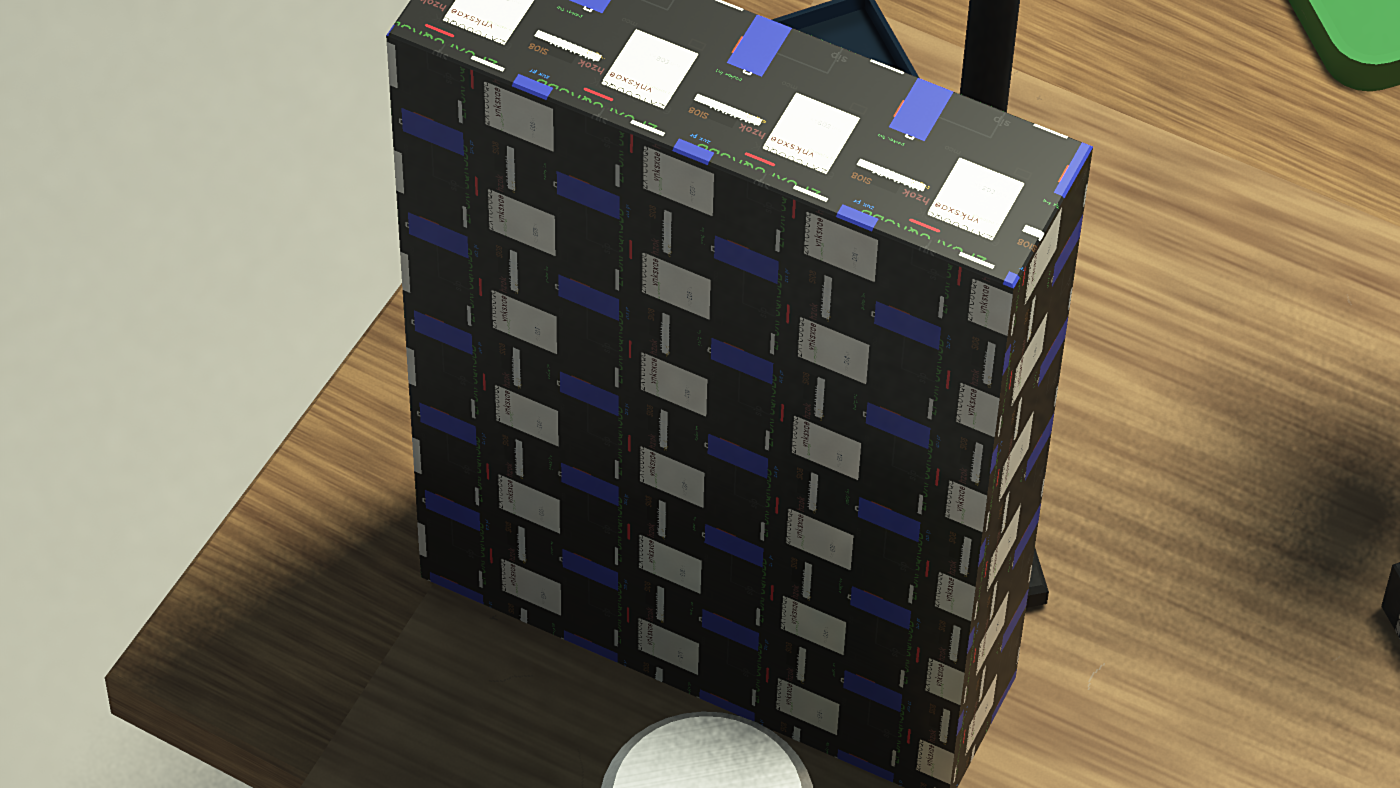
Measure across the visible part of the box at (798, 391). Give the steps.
Real size ≈ 20.8 cm
Edge pixels: (405, 334), (1051, 428)
Size in the image = sqrt((1051 - 405)^2 + (428 - 334)^2) = 653 px
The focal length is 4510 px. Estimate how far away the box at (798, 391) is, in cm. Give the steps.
Depth = focal length * real size / size in the image = 4510 * 20.8 / 653 = 143.7 cm
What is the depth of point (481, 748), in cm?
151.8
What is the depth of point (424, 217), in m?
1.376
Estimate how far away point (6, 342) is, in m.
2.557
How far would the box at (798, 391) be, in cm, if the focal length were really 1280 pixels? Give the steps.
Depth = focal length * real size / size in the image = 1280 * 20.8 / 653 = 40.8 cm
